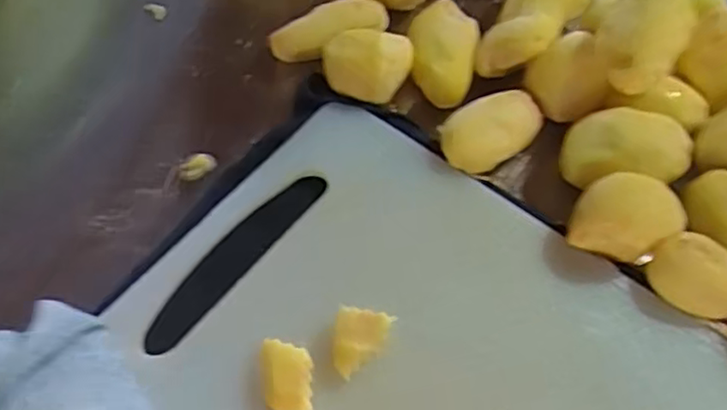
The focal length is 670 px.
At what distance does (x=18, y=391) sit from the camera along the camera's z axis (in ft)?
0.765

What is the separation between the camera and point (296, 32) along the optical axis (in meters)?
0.493

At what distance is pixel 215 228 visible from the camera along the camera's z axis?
42.7 cm

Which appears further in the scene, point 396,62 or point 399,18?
point 399,18

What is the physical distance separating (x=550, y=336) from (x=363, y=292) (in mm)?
110

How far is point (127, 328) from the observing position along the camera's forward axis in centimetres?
38.2

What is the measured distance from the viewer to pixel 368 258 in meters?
0.412

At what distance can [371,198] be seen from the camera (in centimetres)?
43.0

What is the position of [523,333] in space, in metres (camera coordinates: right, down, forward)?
(0.092, 0.074, 0.387)

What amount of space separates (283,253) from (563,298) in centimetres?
17.0

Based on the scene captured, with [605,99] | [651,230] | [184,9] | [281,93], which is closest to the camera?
[651,230]

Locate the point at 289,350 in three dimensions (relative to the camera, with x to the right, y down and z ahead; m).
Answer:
(-0.040, 0.078, 0.361)

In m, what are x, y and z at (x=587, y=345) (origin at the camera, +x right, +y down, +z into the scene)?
(0.127, 0.080, 0.383)

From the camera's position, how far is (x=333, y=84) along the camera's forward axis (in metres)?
0.473

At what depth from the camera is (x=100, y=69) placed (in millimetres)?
550

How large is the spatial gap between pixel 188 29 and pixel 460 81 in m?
0.228

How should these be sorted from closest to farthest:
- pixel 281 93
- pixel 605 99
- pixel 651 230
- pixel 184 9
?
pixel 651 230
pixel 605 99
pixel 281 93
pixel 184 9

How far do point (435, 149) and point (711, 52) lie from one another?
19.3cm

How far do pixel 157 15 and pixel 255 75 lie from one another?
4.13 inches

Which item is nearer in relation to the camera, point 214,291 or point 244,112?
point 214,291

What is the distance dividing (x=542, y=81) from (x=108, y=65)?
1.137 feet

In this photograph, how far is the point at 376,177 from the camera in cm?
43.7
